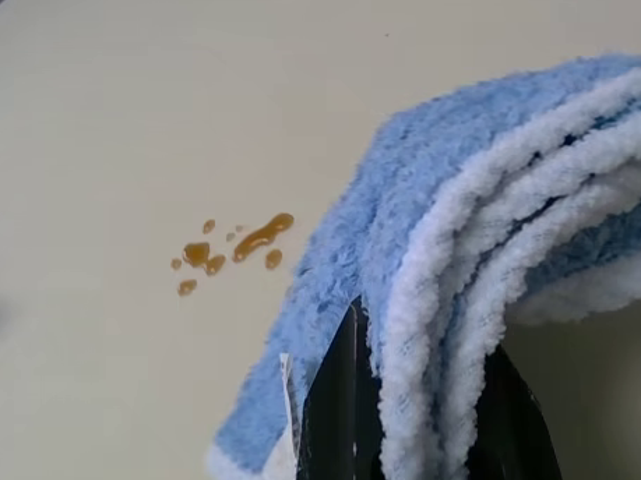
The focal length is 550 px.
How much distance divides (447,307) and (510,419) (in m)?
0.02

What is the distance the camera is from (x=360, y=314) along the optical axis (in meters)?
0.10

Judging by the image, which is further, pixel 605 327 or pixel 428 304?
pixel 605 327

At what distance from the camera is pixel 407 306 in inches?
3.20

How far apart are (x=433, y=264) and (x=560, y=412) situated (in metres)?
0.10

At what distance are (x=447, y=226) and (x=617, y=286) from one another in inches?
1.72

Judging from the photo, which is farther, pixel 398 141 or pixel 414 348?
pixel 398 141

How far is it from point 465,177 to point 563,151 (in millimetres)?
16

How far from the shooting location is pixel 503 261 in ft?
0.28

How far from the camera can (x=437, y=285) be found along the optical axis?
0.08 meters

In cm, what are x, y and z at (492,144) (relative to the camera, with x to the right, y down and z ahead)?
(2.8, -1.5, 8.7)

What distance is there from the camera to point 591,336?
15.9 cm

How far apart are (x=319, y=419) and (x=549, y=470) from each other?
0.04 meters

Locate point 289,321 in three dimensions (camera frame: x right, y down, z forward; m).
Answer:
(-0.007, 0.019, 0.125)

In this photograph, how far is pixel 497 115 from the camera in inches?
3.69

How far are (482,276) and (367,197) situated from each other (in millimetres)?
37

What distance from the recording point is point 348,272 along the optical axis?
0.11m

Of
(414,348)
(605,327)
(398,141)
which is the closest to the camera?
(414,348)

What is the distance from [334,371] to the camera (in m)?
0.09

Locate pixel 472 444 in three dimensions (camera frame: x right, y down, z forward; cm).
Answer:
(2.3, 3.1, 8.0)

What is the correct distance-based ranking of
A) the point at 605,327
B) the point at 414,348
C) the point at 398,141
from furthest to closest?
the point at 605,327 > the point at 398,141 > the point at 414,348

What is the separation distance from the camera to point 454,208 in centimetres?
8.4

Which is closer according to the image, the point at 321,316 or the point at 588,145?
the point at 588,145
